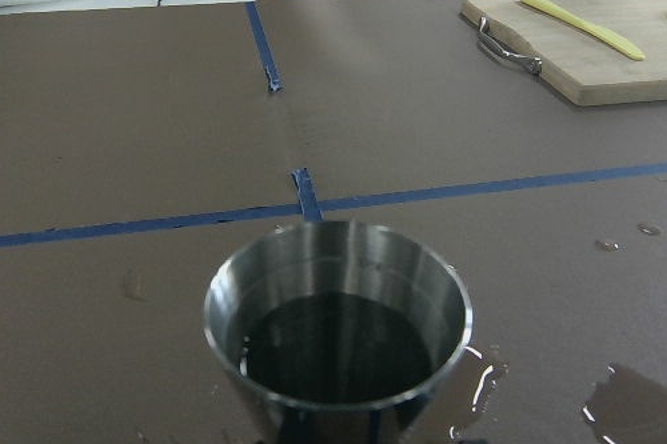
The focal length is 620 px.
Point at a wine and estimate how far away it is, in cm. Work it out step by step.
Pixel: (335, 351)
Opposite edges: (243, 348), (424, 348)
Span in pixels = 424 − 243 = 181 px
Actual span ≈ 3.8 cm
Depth = focal length × actual span / span in pixels = 620 × 3.8 / 181 = 13.0 cm
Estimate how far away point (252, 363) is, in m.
0.130
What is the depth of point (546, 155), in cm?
39.1
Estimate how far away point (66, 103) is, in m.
0.458
